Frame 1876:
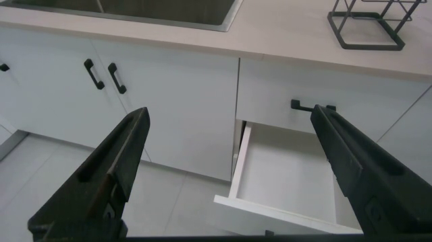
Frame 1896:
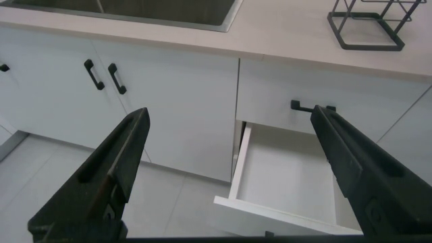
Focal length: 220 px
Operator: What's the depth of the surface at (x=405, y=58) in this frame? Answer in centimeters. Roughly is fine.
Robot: 45
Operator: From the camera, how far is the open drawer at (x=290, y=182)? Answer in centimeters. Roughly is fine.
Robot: 73
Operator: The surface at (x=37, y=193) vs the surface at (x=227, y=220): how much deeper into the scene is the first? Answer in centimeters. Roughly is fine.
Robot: 49
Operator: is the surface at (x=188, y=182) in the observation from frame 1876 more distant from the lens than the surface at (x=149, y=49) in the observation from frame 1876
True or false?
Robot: true
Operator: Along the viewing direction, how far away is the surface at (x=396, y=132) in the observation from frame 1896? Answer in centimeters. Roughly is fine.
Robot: 53
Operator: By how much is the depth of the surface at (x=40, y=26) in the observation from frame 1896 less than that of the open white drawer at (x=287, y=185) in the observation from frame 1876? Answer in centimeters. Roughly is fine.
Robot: 17
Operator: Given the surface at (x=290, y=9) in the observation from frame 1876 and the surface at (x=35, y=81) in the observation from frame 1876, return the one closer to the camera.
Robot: surface at (x=290, y=9) in the observation from frame 1876
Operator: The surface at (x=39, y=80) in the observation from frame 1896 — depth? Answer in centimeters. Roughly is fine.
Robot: 75
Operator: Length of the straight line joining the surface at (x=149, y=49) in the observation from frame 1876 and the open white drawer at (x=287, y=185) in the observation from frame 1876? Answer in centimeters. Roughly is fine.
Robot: 58
